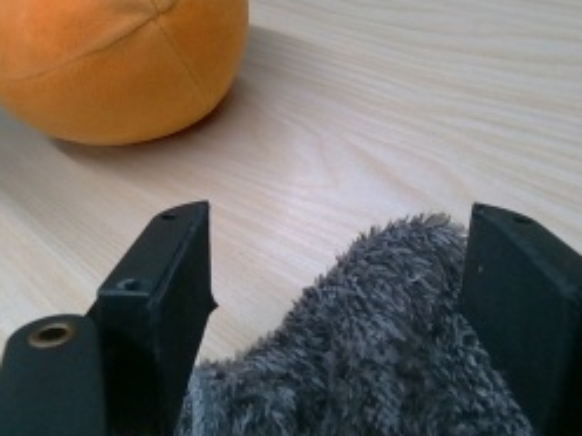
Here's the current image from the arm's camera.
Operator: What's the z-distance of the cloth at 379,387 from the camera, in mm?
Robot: 114mm
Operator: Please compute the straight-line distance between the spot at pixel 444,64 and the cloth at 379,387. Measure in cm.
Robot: 19.0cm
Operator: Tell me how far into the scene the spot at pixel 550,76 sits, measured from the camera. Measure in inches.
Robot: 9.2in
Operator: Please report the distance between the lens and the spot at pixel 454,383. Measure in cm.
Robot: 11.9cm
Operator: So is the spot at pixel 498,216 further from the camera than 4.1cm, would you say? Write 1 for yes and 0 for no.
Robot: 1
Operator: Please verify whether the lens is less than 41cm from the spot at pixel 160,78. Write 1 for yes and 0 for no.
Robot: 1
